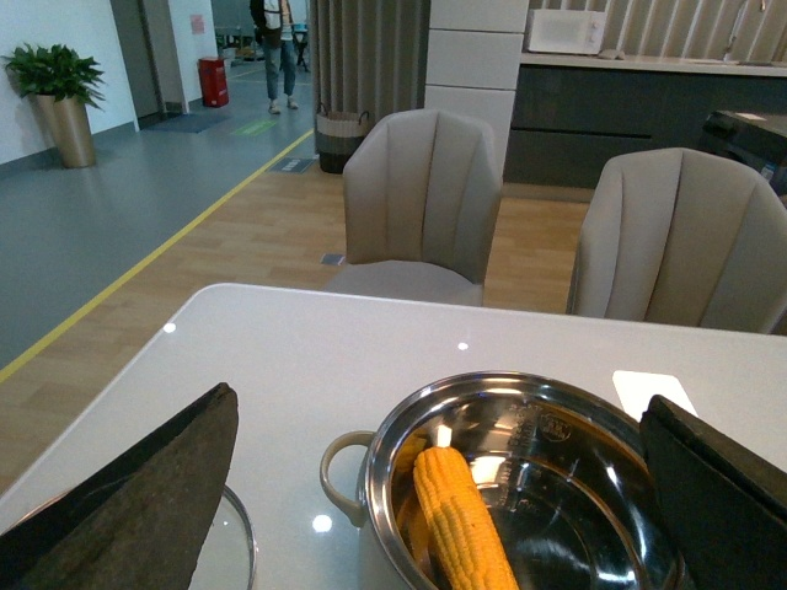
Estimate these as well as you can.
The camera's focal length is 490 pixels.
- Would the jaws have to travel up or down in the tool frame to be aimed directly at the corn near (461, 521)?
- down
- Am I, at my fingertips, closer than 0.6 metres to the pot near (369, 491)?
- yes
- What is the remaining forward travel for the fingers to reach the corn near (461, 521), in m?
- 0.152 metres
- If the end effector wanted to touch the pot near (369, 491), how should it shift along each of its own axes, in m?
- 0.025 metres to the left, 0.220 metres down and 0.156 metres forward
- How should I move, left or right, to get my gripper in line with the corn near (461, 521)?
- right
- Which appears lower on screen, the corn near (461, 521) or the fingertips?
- the corn near (461, 521)
